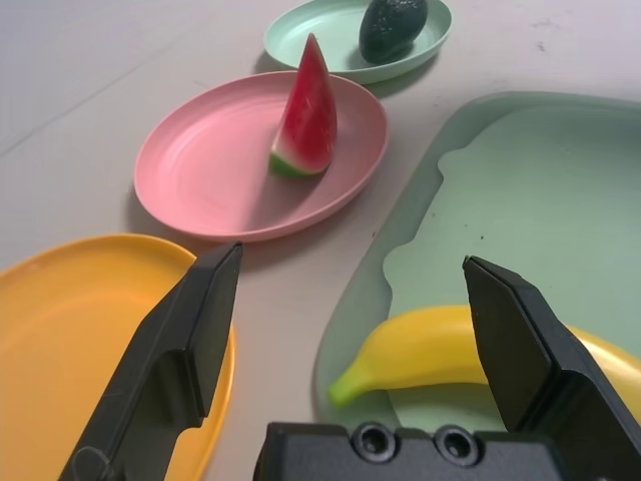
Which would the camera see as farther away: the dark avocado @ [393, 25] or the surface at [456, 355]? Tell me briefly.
Farther: the dark avocado @ [393, 25]

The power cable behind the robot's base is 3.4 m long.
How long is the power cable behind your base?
The power cable behind my base is 3.4 m long.

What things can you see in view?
I can see a yellow banana, a watermelon slice, a dark green oval object, an orange plate, a pink plate, a small mint plate, a green tray and my black gripper.

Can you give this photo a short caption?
A robot gripper reaches over a table set with colourful plates and toy fruit.

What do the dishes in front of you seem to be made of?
Smooth plastic

